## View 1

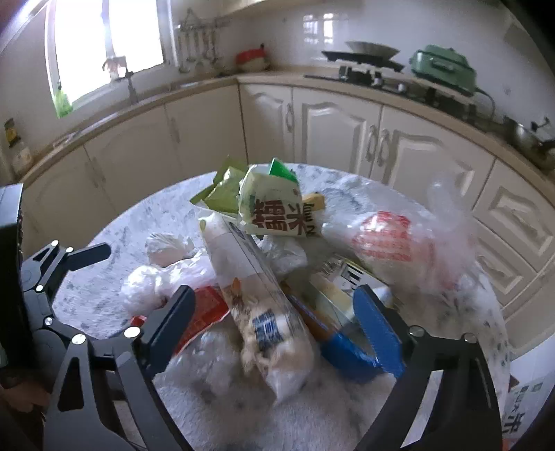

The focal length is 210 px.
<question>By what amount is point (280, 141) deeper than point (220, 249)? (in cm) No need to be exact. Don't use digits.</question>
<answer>eighty-six centimetres</answer>
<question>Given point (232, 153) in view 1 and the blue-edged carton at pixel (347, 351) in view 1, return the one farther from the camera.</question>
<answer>point (232, 153) in view 1</answer>
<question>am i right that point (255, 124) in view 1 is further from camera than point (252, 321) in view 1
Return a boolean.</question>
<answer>true</answer>
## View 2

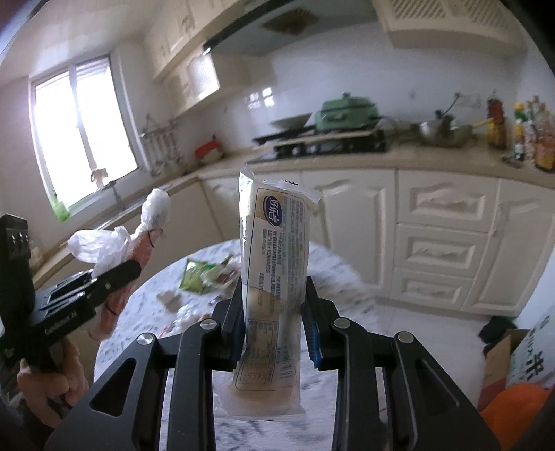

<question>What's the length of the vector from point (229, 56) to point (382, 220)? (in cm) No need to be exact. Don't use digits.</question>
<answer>one hundred forty-eight centimetres</answer>
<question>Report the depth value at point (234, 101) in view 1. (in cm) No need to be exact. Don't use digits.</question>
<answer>one hundred one centimetres</answer>
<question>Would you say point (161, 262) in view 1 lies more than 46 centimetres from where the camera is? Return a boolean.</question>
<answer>false</answer>
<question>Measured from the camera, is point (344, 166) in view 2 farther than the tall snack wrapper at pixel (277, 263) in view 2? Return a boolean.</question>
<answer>true</answer>
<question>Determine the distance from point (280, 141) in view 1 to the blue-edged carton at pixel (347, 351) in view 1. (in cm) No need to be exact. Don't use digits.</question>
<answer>one hundred two centimetres</answer>
